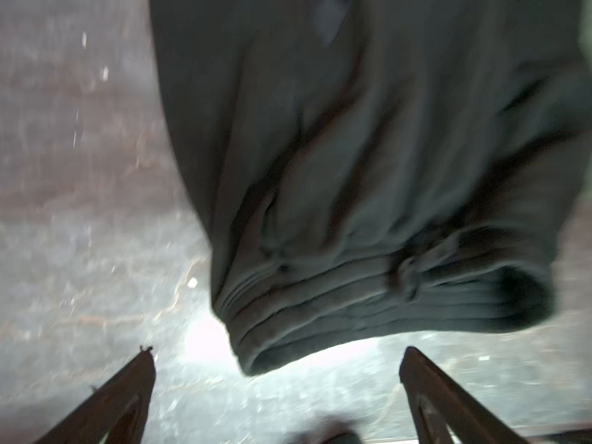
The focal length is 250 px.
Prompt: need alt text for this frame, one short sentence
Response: A dark garment with a gathered waistband lies on a worn, speckled surface in front of a gripper.

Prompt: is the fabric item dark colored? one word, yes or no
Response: Yes

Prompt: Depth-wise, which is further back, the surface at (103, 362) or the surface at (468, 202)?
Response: the surface at (468, 202)

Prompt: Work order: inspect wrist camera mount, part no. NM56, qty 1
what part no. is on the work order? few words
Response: Part no. NM56

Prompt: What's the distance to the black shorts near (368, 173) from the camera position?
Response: 0.211m

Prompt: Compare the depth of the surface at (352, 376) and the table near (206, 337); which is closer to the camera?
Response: the table near (206, 337)

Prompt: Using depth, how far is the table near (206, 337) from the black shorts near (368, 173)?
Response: 0.197m

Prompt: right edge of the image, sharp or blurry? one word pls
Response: Blurry

